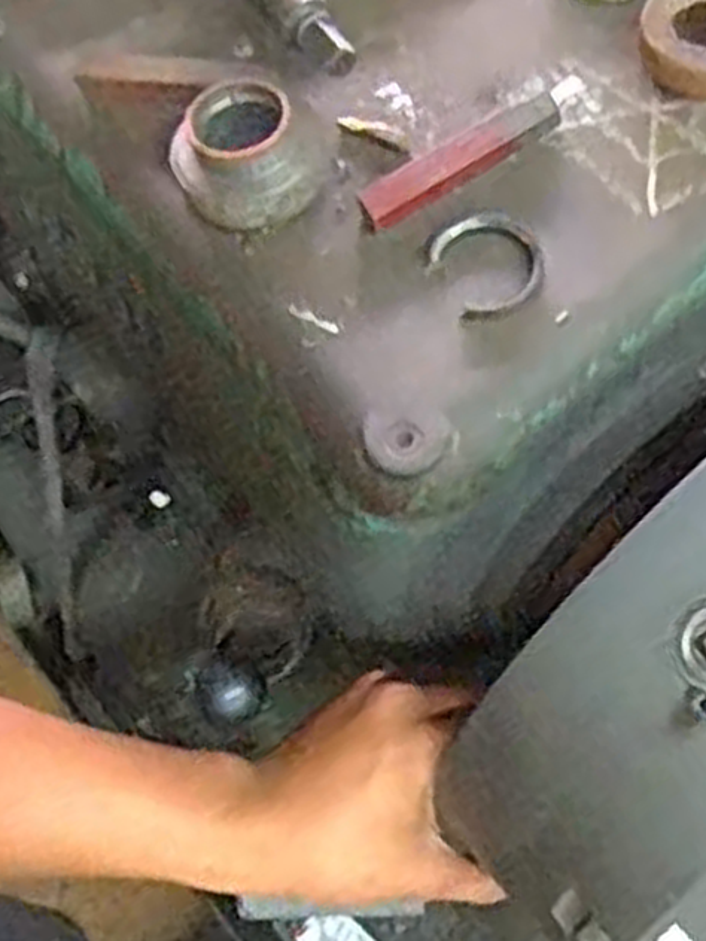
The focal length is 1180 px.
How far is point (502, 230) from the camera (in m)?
0.433
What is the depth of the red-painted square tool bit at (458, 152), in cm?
45.7
